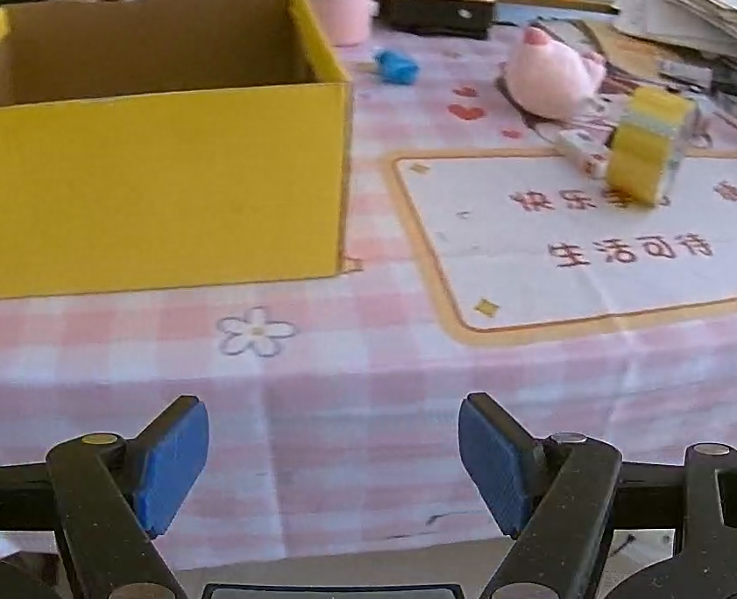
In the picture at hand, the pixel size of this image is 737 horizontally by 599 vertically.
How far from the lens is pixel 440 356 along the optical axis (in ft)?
1.093

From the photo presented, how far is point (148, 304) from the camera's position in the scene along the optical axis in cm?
34.4

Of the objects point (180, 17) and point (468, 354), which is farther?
point (180, 17)

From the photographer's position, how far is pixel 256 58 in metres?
0.476

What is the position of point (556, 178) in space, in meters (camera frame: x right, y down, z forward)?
(0.146, -0.092, 0.487)

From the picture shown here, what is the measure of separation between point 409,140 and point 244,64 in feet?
0.474

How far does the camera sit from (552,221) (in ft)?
1.433

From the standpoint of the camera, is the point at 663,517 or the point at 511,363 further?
the point at 511,363

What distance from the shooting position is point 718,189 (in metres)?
0.498

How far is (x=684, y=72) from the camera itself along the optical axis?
2.328 ft

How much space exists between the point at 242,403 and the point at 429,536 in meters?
0.193

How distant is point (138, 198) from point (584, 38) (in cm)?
68.0

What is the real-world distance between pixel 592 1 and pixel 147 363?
80.3 centimetres

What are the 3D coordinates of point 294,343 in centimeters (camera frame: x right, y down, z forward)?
(-3.8, 2.3, 33.2)

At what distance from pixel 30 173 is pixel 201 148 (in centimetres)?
8.9

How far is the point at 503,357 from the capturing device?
33.6 cm

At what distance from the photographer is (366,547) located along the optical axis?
435 millimetres

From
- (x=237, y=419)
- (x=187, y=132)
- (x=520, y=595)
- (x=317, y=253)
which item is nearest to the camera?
(x=520, y=595)

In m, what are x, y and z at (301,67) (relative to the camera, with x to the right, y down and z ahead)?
(-0.046, -0.160, 0.431)

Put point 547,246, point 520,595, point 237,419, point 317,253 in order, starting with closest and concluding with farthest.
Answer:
1. point 520,595
2. point 237,419
3. point 317,253
4. point 547,246

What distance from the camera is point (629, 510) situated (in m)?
0.091

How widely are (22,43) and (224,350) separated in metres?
0.310
